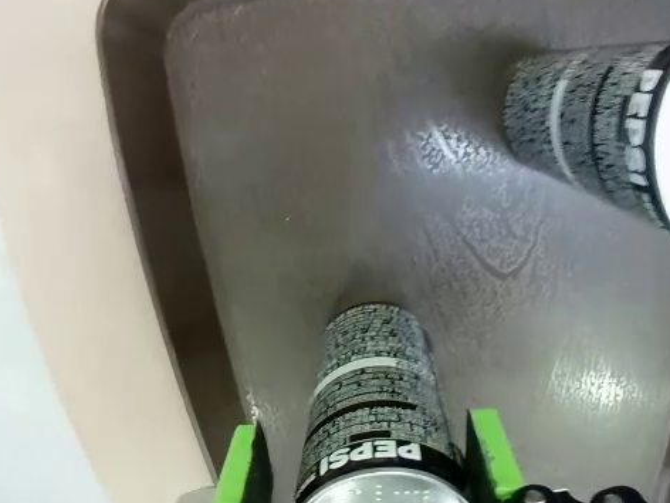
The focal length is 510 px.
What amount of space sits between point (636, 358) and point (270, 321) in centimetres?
19.3

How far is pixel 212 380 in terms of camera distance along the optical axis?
231 millimetres

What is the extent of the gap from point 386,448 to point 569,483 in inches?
8.54

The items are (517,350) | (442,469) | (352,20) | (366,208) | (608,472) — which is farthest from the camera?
(608,472)

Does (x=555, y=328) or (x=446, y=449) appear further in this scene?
(x=555, y=328)

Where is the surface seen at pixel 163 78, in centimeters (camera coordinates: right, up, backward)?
(-7.1, 7.2, -19.9)

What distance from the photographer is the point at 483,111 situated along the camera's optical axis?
202mm

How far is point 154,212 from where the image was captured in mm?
200

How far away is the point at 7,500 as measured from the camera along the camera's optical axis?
292 millimetres

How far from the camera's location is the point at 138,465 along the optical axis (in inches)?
10.55

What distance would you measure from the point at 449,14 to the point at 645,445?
10.49 inches

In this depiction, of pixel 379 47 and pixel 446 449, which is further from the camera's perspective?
pixel 379 47

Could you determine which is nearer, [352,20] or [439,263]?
[352,20]

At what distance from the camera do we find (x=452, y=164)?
0.21 meters

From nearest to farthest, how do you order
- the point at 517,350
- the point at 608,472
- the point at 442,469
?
the point at 442,469, the point at 517,350, the point at 608,472

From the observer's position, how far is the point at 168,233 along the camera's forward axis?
0.21 m

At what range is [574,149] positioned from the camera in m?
0.13

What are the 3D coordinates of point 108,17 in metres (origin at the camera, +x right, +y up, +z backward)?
(-0.086, 0.090, -0.170)

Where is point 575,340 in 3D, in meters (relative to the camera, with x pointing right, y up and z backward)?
(0.120, -0.043, -0.235)

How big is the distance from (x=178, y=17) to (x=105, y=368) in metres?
0.18

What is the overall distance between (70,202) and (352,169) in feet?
0.43

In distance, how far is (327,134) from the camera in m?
0.21

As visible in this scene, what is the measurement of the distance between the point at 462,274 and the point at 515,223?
0.109 feet
